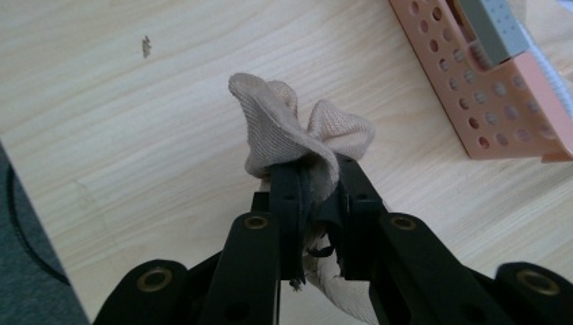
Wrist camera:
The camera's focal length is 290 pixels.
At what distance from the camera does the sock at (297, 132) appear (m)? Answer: 0.094
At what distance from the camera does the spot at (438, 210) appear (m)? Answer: 0.220
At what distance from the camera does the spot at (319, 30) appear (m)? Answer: 0.222
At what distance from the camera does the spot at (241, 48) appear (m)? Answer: 0.214
